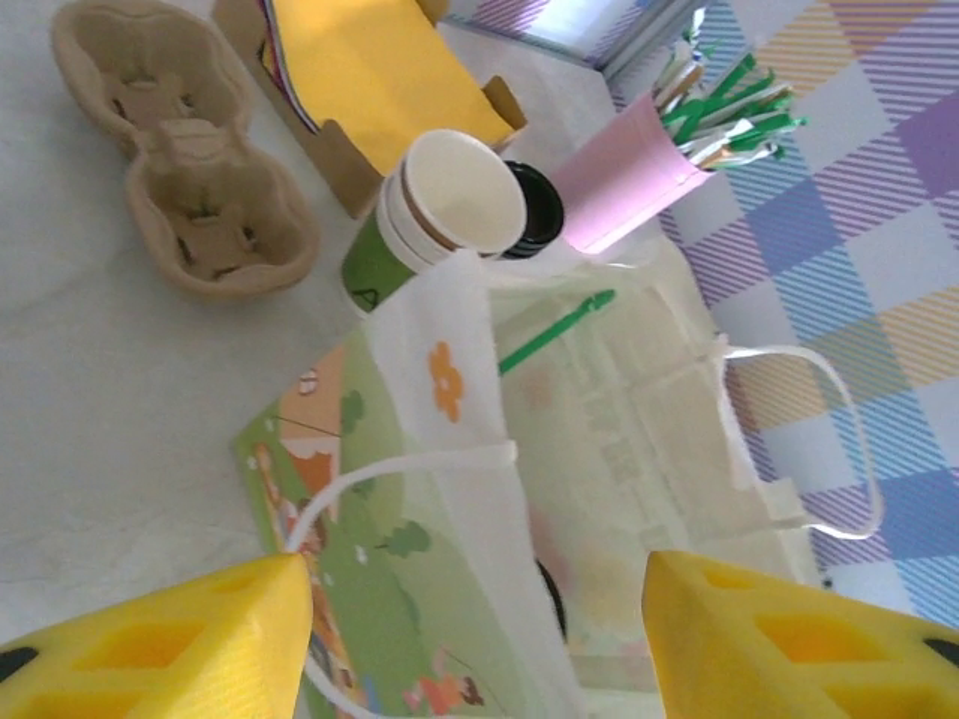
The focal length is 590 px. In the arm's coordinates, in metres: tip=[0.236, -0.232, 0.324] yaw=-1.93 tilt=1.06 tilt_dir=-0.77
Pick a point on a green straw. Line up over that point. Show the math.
Green straw: pixel (594, 303)
Where the gripper would land: (149, 639)
Offset right in the picture: about 0.128 m
Offset up in the picture: about 0.141 m
Picture right, in the arm's axes = (cos(yaw), sin(yaw)) = (cos(-1.93), sin(-1.93)) = (-0.352, -0.936)
Picture up, in the arm's axes = (-sin(yaw), cos(yaw)) = (0.936, -0.352)
Move = offset right * picture right + offset up * picture up = 0.128 * (-0.352, -0.936) + 0.141 * (0.936, -0.352) = (0.087, -0.169) m
New position = tip + move = (0.236, -0.232) + (0.087, -0.169) = (0.323, -0.401) m
Distance to move = sqrt(0.087^2 + (-0.169)^2) = 0.190 m
Lined up to begin with (within 0.02 m)? 0.190 >= 0.02, so no
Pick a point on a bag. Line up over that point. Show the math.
Bag: pixel (634, 465)
Where the gripper would land: (149, 639)
Offset right in the picture: about 0.171 m
Offset up in the picture: about 0.075 m
Picture right, in the arm's axes = (cos(yaw), sin(yaw)) = (cos(-1.93), sin(-1.93)) = (-0.352, -0.936)
Picture up, in the arm's axes = (-sin(yaw), cos(yaw)) = (0.936, -0.352)
Move = offset right * picture right + offset up * picture up = 0.171 * (-0.352, -0.936) + 0.075 * (0.936, -0.352) = (0.010, -0.186) m
New position = tip + move = (0.236, -0.232) + (0.010, -0.186) = (0.246, -0.418) m
Distance to move = sqrt(0.010^2 + (-0.186)^2) = 0.186 m
Lined up to begin with (within 0.02 m)? 0.186 >= 0.02, so no
